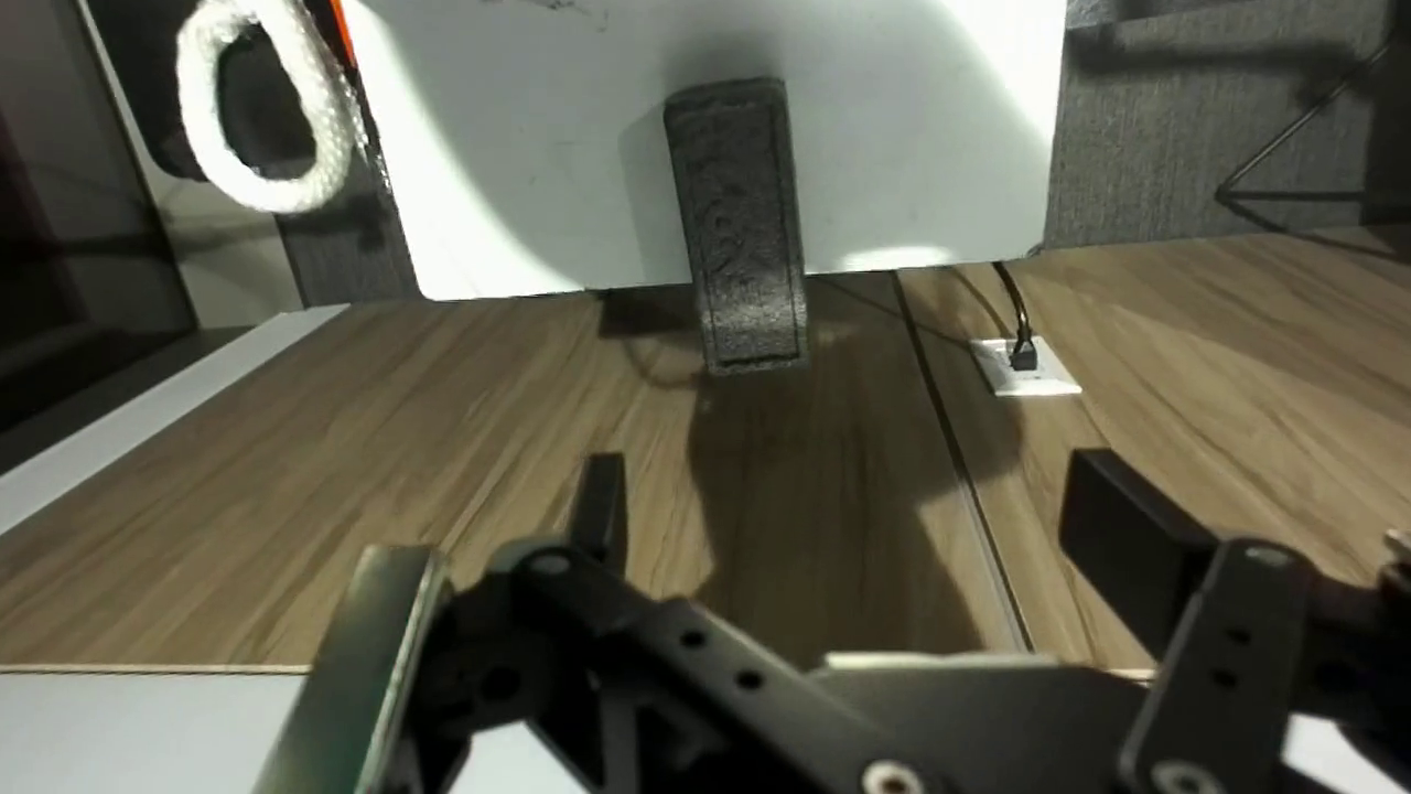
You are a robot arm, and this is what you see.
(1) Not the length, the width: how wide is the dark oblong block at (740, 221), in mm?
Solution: 48 mm
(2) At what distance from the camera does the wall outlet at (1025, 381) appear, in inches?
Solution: 33 in
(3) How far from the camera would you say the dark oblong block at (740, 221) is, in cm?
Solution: 34 cm
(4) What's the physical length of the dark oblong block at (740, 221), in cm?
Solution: 12 cm
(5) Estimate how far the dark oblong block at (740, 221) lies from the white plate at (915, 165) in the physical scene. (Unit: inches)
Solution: 3 in
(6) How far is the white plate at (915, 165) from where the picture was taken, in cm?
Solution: 35 cm
